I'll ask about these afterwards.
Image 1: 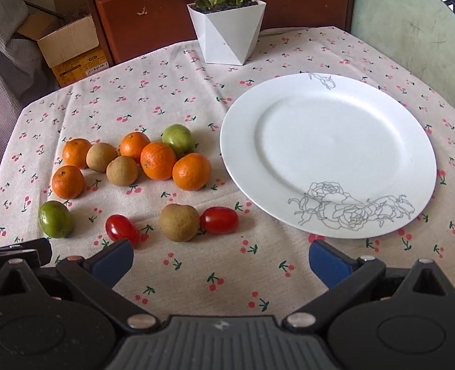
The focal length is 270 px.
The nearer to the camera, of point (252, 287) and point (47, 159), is point (252, 287).
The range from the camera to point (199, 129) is 10.5 inches.
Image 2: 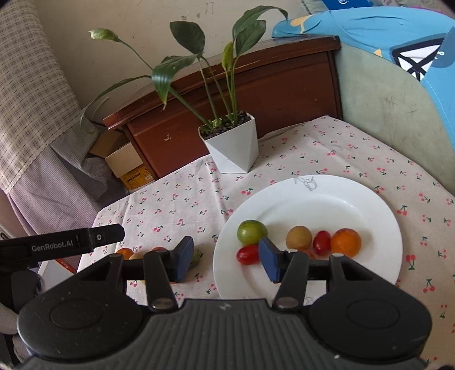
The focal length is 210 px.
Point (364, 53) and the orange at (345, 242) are 13.3 inches apart.
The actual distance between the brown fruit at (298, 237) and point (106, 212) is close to 16.1 inches.
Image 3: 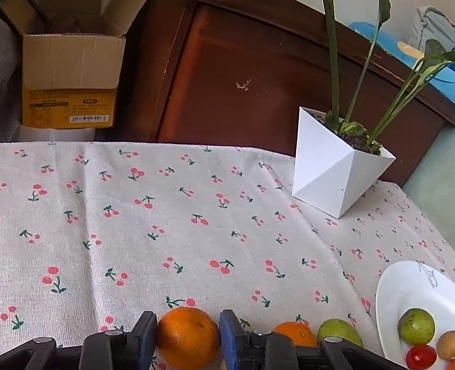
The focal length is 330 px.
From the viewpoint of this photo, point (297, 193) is 13.3 inches away.
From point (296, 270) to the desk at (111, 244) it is 5.5 inches.
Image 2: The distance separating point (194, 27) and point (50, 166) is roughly 18.6 inches.
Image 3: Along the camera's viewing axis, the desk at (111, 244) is 7.7 inches out.
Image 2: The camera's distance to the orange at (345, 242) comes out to 6.5 inches.
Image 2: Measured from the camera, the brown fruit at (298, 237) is 7.6 inches away.
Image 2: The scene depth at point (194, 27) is 11.7 inches.
